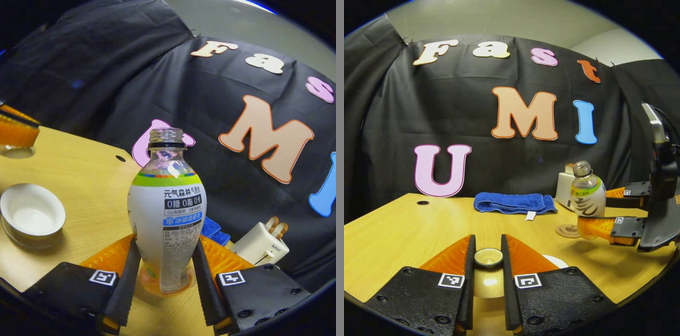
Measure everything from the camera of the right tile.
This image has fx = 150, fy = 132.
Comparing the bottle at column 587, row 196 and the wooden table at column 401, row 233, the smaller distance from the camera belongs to the bottle.
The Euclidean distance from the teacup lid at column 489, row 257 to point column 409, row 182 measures 809 mm.
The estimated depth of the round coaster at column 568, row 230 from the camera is 397 mm.
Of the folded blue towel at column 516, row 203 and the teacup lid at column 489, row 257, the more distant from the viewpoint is the folded blue towel.
